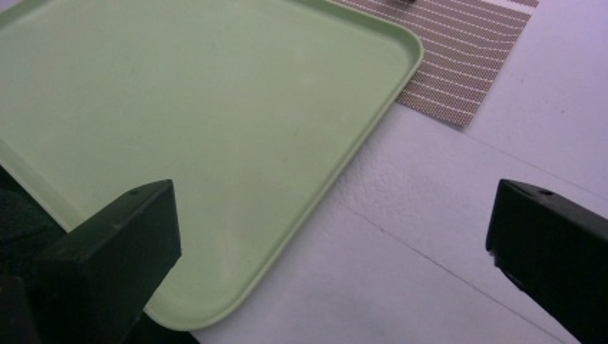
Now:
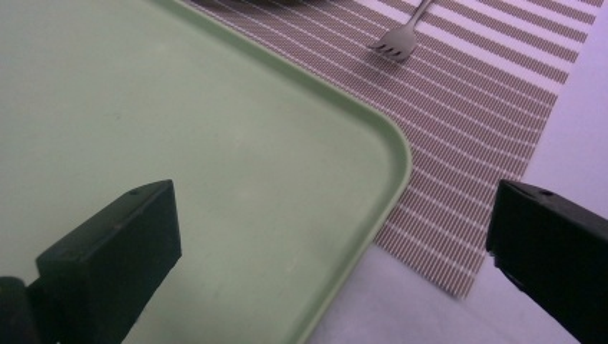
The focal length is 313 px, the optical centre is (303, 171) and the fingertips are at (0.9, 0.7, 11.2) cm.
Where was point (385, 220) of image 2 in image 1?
[402, 89]
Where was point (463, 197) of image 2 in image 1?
[463, 75]
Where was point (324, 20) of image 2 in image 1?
out of view
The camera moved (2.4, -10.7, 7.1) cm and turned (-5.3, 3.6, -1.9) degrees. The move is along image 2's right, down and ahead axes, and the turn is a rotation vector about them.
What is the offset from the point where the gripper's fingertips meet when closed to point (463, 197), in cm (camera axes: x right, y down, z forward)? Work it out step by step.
Match in image 1: (463, 75)
Lens distortion: small
Corrected for the turn = (463, 75) rotated by (5.3, -3.6, 1.9) degrees = (447, 51)
Shift in y = 51 - 197 = -146 px
Pixels from centre = 51 - 171 = -120 px
Depth = (focal length * move down - pixels from centre * move ahead) / shift = (313 * (-10.7) - (-120) * 7.1) / (-146) = (-3349.1 - (-852)) / (-146) = -2497.1 / (-146) = 17.1 cm
Right of the camera = (x - centre x) * depth / focal length = (463 - 303) * 17.1 / 313 = 8.7 cm
Down from the camera = (y - centre y) * depth / focal length = (197 - 171) * 17.1 / 313 = 1.4 cm
Offset = (right, down, depth) - fingertips = (8.7, 1.4, 17.1) - (0.9, 0.7, 11.2) = (7.8, 0.7, 5.9) cm
Would the fingertips close on that exact spot? no
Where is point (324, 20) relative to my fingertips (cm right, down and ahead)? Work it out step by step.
Match in image 1: out of view, so can't triangulate
Estimated depth: about 22.8 cm
Right of the camera = (x - centre x) * depth / focal length = (324 - 303) * 22.8 / 313 = 1.5 cm
Down from the camera = (y - centre y) * depth / focal length = (20 - 171) * 22.8 / 313 = -11.0 cm
Offset = (right, down, depth) - fingertips = (1.5, -11.0, 22.8) - (0.9, 0.7, 11.2) = (0.6, -11.7, 11.6) cm
Would the fingertips close on that exact spot? no
